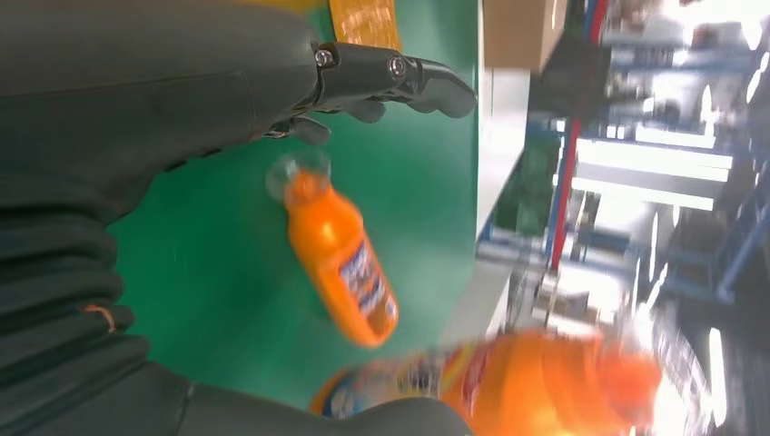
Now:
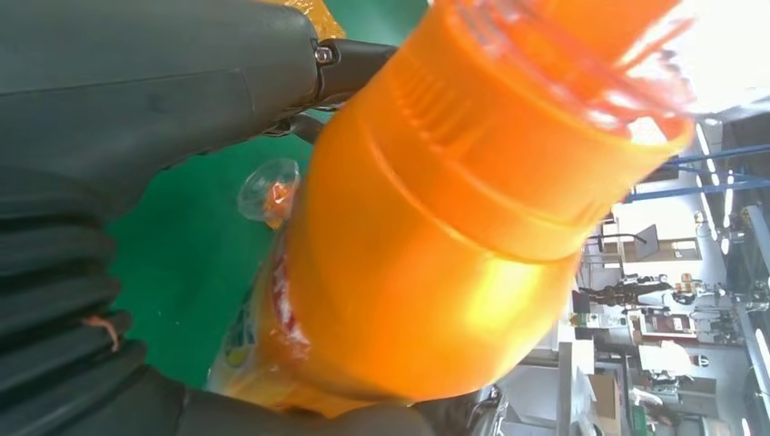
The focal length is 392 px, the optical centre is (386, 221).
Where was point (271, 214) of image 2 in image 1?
[292, 199]
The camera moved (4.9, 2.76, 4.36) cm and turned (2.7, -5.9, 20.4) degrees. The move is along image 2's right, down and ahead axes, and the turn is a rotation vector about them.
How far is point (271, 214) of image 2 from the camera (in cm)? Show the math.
Same point in image 1: (292, 199)
Lens distortion: small
With the camera's turn undone = (292, 199) rotated by (-2.7, 5.9, -20.4) degrees = (334, 244)
Disparity in x = 334 - 271 = 63 px
Pixels from centre = 334 - 386 = -52 px
Depth = (focal length * move right - pixels from centre * move ahead) / disparity = (392 * 4.9 - (-52) * 4.36) / 63 = (1920.8 - (-226.72)) / 63 = 2147.52 / 63 = 34.1 cm
